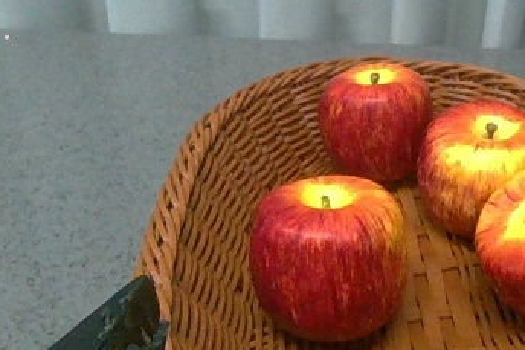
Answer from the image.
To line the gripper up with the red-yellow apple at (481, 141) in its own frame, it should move 6 centimeters to the right and 8 centimeters down.
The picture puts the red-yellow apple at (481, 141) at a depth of 31 centimeters.
